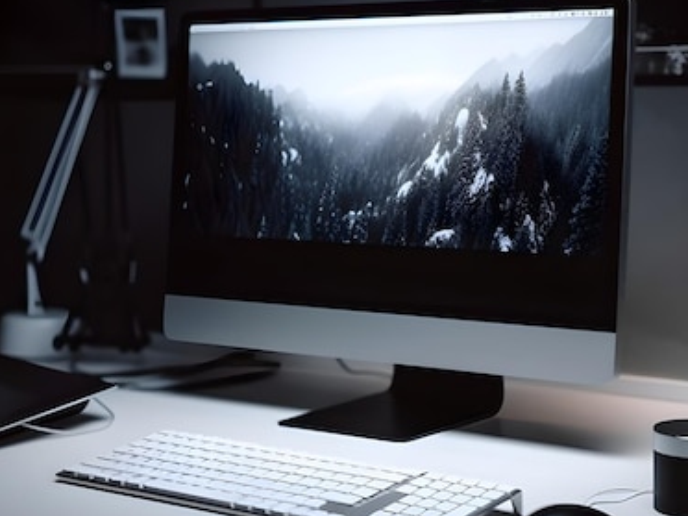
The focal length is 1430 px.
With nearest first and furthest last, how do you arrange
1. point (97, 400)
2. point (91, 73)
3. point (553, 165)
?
point (553, 165), point (97, 400), point (91, 73)

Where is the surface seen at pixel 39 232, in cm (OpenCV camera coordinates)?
(-46, -4, 216)

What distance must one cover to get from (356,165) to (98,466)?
494mm

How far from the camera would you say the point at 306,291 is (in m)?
1.74

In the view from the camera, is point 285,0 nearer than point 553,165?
No

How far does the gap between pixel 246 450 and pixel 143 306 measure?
85 cm

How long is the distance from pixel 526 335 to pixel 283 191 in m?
0.38

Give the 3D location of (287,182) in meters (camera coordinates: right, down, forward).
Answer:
(-0.07, -0.09, 1.77)

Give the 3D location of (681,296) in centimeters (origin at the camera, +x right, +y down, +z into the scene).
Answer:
(44, 5, 184)

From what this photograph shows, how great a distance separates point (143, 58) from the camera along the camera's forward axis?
225 centimetres

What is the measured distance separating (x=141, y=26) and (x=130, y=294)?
42 cm

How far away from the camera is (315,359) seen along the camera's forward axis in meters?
2.08

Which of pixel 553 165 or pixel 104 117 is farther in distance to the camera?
pixel 104 117

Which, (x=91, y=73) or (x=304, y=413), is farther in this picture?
(x=91, y=73)

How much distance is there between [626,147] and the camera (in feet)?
4.95

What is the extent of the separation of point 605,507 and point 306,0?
1.01m

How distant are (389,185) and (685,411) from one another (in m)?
0.47

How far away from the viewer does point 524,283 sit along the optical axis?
5.15 feet

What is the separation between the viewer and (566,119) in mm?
1558

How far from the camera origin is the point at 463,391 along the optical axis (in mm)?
1738

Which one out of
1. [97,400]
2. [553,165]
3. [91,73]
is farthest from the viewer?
[91,73]

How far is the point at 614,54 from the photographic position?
152cm

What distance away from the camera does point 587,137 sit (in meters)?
1.54
